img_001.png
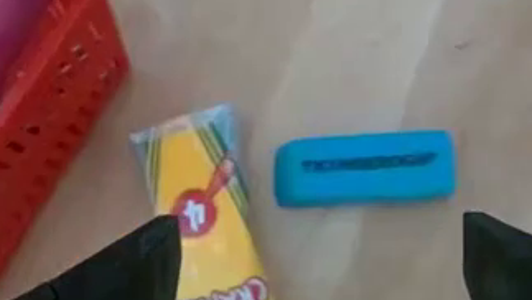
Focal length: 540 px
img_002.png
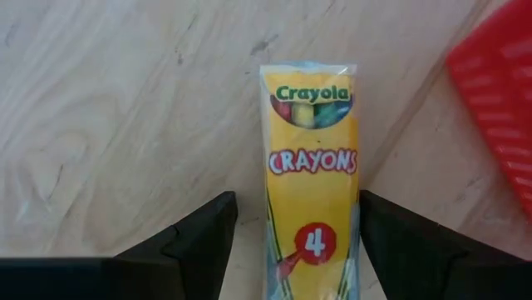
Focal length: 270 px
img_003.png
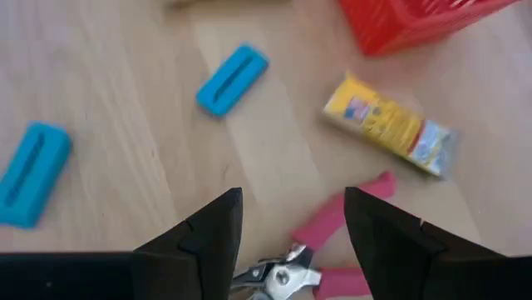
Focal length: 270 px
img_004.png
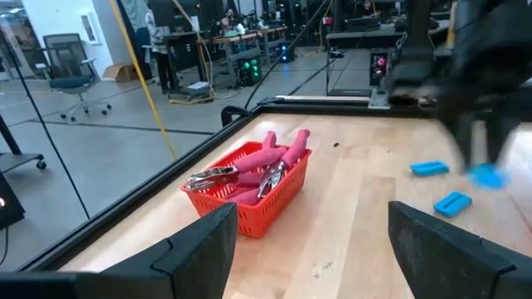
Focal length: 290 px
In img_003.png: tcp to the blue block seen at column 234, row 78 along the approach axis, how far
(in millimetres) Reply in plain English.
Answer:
Estimated 90 mm.
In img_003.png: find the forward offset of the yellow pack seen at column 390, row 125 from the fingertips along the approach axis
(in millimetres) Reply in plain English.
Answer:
Roughly 74 mm ahead of the tips.
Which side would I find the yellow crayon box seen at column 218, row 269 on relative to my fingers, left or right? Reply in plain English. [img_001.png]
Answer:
Left for the yellow crayon box seen at column 218, row 269.
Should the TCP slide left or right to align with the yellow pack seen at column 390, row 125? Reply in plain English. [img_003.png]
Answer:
That's right.
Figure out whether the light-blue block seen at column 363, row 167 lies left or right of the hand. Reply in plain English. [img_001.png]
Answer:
Right, that's it.
